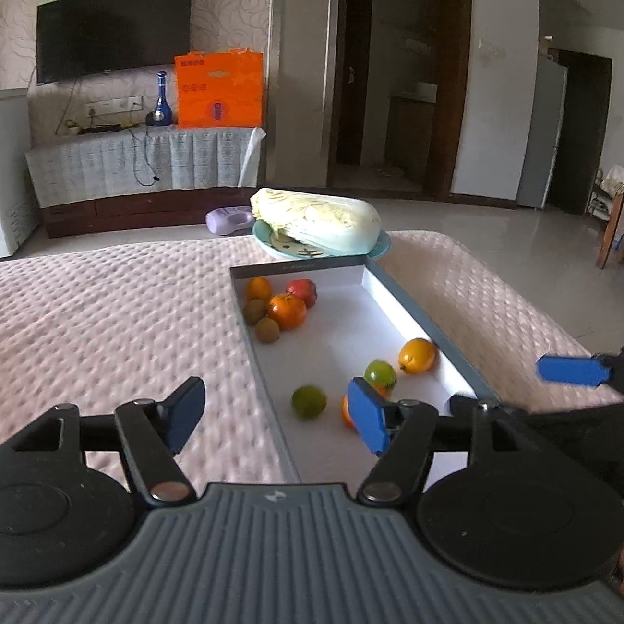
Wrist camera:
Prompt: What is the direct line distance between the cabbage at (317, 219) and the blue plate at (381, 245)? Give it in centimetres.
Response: I'd say 10.5cm.

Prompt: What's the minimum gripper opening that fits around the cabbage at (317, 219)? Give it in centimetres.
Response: Close to 7.8cm.

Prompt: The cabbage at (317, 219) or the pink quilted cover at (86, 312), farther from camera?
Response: The more distant is the cabbage.

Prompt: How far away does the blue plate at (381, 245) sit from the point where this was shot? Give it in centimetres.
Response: 50.8cm.

